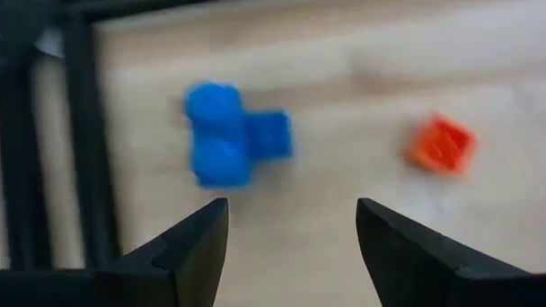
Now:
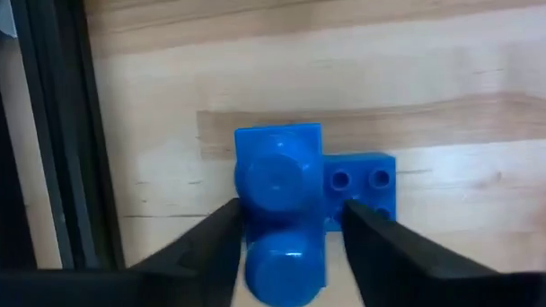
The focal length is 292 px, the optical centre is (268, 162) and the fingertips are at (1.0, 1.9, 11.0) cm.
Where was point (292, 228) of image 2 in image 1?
[222, 137]
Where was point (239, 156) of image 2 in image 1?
[188, 98]
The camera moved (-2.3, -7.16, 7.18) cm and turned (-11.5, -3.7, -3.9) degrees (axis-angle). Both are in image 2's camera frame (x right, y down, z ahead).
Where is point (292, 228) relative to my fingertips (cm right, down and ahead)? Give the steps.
Match in image 1: (222, 137)
Lens distortion: small
With the camera's turn undone = (222, 137) rotated by (11.5, 3.7, 3.9) degrees = (244, 74)
Disparity in y = 74 - 228 = -154 px
Pixels from centre = 74 - 162 = -88 px
Depth = (focal length · move down - pixels from centre · move ahead) / disparity = (292 · (-7.16) - (-88) · 7.18) / (-154) = (-2090.72 - (-631.84)) / (-154) = -1458.88 / (-154) = 9.5 cm
Right of the camera = (x - centre x) · depth / focal length = (292 - 268) · 9.5 / 292 = 0.8 cm
Down from the camera = (y - centre y) · depth / focal length = (228 - 162) · 9.5 / 292 = 2.1 cm
Offset = (right, down, depth) - fingertips = (0.8, 2.1, 9.5) - (1.0, 1.9, 11.0) = (-0.2, 0.2, -1.5) cm
Between the fingers? yes
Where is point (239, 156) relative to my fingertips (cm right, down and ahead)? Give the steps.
Match in image 1: (188, 98)
Lens distortion: small
With the camera's turn undone = (188, 98) rotated by (11.5, 3.7, 3.9) degrees = (210, 29)
Disparity in y = 29 - 156 = -127 px
Pixels from centre = 29 - 162 = -133 px
Depth = (focal length · move down - pixels from centre · move ahead) / disparity = (292 · (-7.16) - (-133) · 7.18) / (-127) = (-2090.72 - (-954.94)) / (-127) = -1135.78 / (-127) = 8.9 cm
Right of the camera = (x - centre x) · depth / focal length = (239 - 268) · 8.9 / 292 = -0.9 cm
Down from the camera = (y - centre y) · depth / focal length = (156 - 162) · 8.9 / 292 = -0.2 cm
Offset = (right, down, depth) - fingertips = (-0.9, -0.2, 8.9) - (1.0, 1.9, 11.0) = (-1.9, -2.1, -2.1) cm
Between the fingers? no
